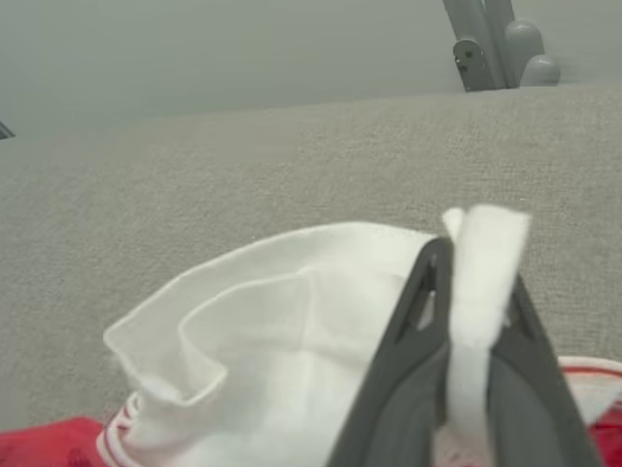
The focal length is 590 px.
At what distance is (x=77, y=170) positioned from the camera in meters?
0.477

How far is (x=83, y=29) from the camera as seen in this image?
0.834 m

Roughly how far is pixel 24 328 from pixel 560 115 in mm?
317

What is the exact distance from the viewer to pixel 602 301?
7.93 inches

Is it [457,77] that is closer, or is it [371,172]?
[371,172]

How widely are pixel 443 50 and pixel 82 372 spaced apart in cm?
48.8

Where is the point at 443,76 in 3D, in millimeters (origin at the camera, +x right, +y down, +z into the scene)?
(151, -183, 657)

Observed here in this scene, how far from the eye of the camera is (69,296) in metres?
0.360

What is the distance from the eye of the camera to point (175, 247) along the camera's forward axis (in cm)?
34.6

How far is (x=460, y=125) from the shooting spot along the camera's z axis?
1.043ft

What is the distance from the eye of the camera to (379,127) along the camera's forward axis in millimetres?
348

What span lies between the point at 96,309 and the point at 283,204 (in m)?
0.113

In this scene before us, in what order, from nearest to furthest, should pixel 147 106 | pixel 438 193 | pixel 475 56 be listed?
1. pixel 438 193
2. pixel 475 56
3. pixel 147 106

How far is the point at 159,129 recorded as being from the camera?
471 millimetres

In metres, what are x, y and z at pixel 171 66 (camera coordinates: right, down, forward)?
(-0.185, -0.224, 0.827)

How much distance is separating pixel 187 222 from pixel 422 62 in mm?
402

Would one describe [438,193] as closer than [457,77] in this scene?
Yes

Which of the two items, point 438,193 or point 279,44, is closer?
point 438,193

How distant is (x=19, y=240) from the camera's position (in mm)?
433

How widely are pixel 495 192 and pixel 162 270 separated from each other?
183 millimetres

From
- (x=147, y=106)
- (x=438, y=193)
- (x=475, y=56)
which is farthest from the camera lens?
(x=147, y=106)

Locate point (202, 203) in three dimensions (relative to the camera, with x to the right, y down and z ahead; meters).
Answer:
(-0.063, -0.018, 0.366)

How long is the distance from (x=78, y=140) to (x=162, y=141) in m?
0.106
